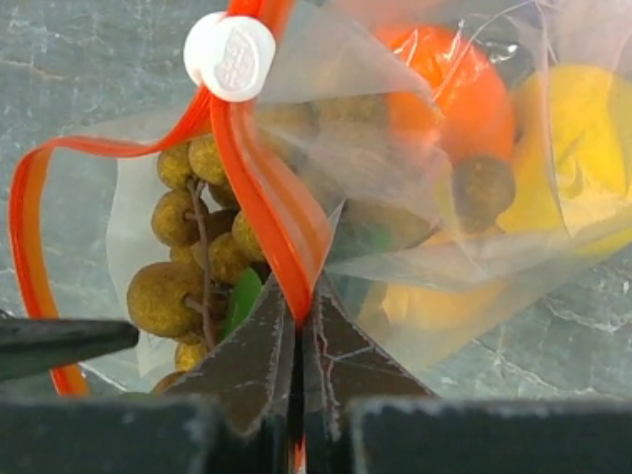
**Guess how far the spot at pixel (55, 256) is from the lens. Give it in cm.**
46.7

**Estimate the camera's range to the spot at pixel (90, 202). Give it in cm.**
45.2

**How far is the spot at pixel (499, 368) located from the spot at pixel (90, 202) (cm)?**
28.9

